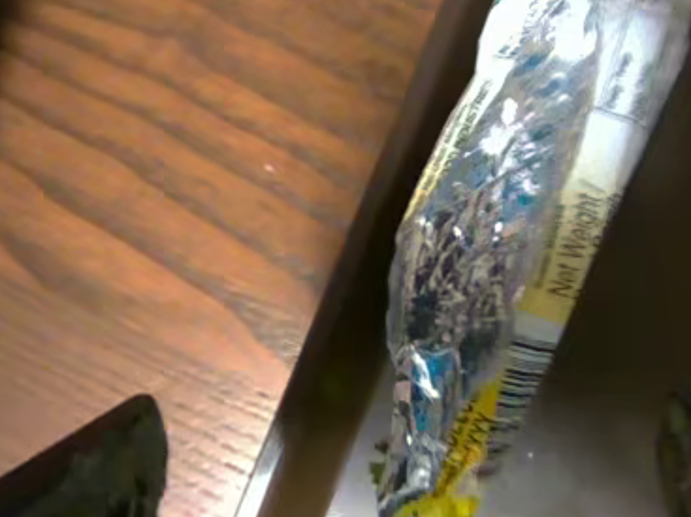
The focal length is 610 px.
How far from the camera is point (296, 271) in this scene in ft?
0.473

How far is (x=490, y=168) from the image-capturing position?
9.3 cm

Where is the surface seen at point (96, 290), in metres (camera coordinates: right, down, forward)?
(-0.061, 0.008, 0.157)

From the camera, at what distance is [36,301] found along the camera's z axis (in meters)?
0.162

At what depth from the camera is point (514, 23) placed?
0.096 metres

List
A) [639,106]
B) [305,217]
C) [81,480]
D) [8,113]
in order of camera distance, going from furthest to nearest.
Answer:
[8,113] → [305,217] → [639,106] → [81,480]

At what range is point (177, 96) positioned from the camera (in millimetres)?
154

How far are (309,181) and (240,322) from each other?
1.46 inches

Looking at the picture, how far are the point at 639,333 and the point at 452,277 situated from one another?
5.4 cm

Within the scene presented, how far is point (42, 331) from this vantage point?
0.161m

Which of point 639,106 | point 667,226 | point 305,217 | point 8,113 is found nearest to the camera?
point 639,106

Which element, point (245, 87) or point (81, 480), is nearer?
point (81, 480)

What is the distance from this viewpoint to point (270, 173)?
14.7 cm

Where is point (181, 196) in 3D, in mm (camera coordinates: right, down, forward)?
(-40, -15, 153)

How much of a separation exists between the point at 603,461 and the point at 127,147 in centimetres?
13.3

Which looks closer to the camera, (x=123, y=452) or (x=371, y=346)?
(x=123, y=452)

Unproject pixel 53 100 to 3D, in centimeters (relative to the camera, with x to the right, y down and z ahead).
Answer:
(-7.5, -4.1, 16.3)

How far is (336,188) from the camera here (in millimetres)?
142

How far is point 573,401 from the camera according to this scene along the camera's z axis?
126 mm

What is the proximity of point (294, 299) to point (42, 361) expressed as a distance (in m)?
0.068

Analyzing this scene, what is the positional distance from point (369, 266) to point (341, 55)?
5.1 centimetres

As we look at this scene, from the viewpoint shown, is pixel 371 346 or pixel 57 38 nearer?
pixel 371 346
